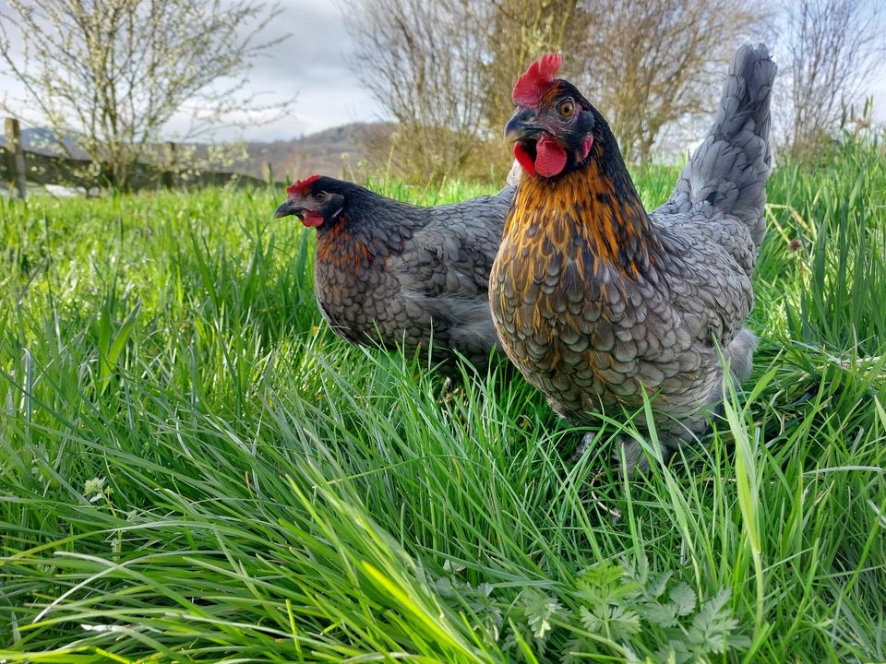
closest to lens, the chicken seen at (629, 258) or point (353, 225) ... the chicken seen at (629, 258)
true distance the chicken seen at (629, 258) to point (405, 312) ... 11.1 in
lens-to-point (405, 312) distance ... 31.8 in
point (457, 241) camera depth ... 34.0 in
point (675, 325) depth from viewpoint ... 24.1 in
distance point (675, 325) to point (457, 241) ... 12.9 in
